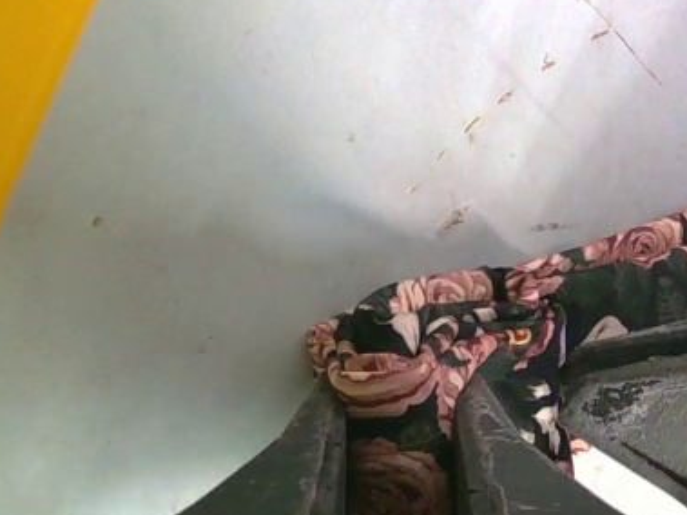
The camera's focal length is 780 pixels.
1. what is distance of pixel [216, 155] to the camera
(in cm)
Roughly 13.5 cm.
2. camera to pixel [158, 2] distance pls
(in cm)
Roughly 12.7 cm.
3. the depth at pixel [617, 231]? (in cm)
Roughly 19.9 cm.
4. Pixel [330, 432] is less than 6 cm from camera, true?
No.
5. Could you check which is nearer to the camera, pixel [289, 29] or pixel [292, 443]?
Pixel [292, 443].
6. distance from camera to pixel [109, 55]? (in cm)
Roughly 12.3 cm.
